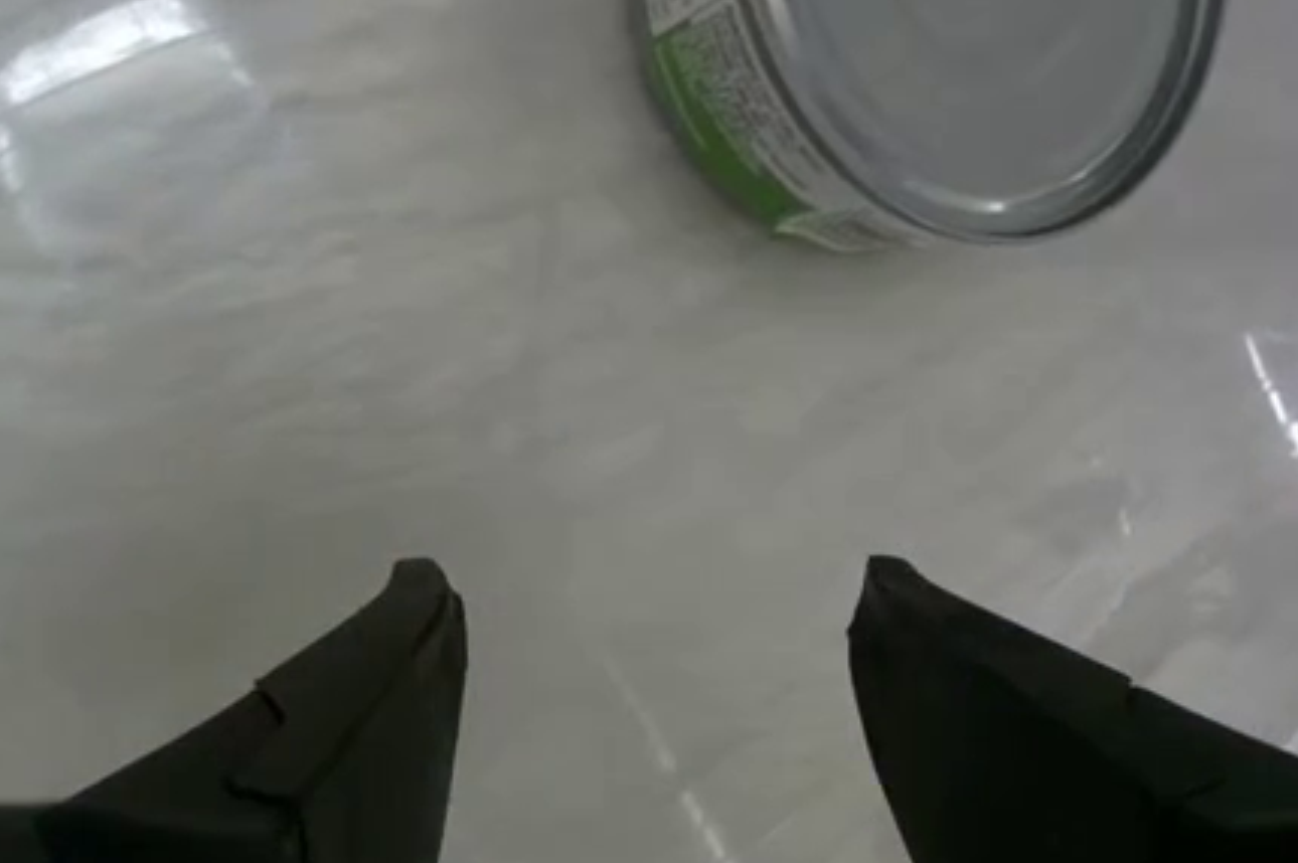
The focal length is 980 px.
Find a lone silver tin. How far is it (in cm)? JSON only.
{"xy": [940, 49], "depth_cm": 13.7}
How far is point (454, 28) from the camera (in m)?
0.14
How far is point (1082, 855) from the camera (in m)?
0.06
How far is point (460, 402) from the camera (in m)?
0.15
